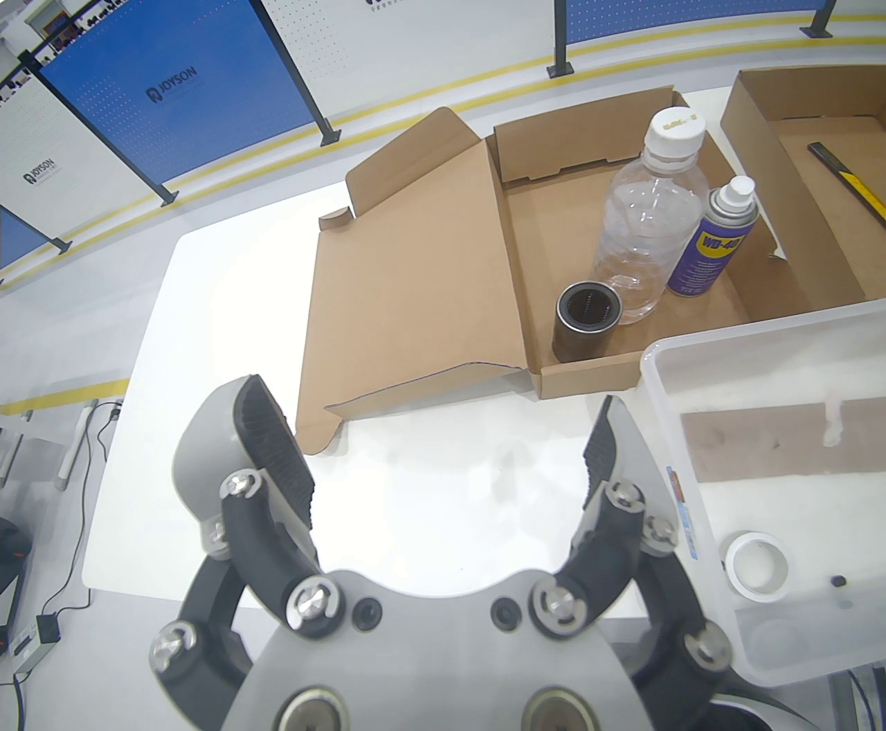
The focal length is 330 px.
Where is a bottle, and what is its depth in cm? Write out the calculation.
Position in the image: (649, 235)
Endpoints: (611, 287), (701, 117)
Span in pixels = √((701 - 611)² + (287 - 117)²) = 192 px
Real span ≈ 12.6 cm
Distance from the camera = focal length × real span / span in pixels = 330 × 12.6 / 192 = 21.7 cm
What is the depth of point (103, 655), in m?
1.110
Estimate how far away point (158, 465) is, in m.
0.425
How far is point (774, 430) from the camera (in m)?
0.258
